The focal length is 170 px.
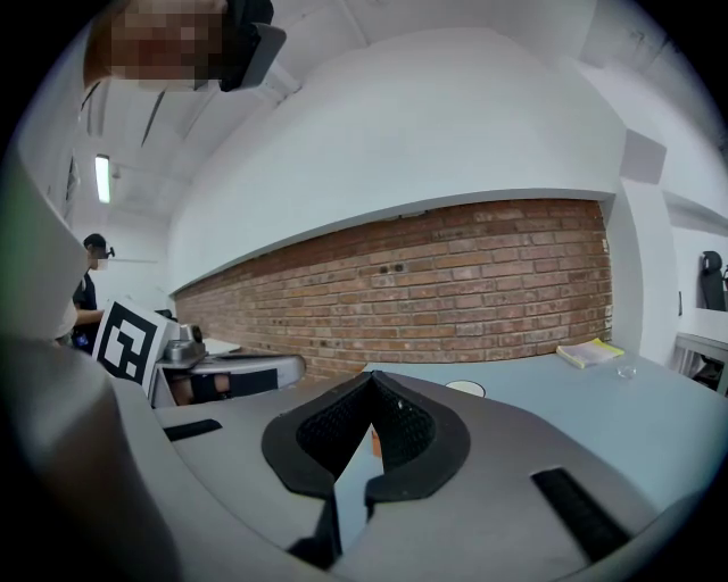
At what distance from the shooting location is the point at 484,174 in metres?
0.479

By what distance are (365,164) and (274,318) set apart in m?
1.040

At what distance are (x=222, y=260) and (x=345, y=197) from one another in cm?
114.8

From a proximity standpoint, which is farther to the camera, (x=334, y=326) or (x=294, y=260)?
(x=294, y=260)

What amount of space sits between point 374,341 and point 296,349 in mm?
533

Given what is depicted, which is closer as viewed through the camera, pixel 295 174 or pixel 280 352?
pixel 295 174

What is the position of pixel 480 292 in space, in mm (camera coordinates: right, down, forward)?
(441, 0, 631)

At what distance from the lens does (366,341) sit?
0.816 metres

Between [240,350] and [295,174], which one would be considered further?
[240,350]

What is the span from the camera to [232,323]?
1.280m

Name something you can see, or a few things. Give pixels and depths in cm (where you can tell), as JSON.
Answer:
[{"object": "brick wall", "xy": [455, 297], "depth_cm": 66.9}, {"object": "yellow booklet", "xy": [590, 352]}]

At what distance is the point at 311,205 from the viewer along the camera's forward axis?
74.0 centimetres

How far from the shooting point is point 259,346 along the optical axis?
3.726ft

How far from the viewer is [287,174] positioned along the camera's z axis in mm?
797

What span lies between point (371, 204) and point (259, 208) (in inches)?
29.54

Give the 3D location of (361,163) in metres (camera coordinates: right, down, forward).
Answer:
(-0.046, -0.562, 0.640)

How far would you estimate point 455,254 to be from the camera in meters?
0.661

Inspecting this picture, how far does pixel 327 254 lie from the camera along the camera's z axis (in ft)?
2.881
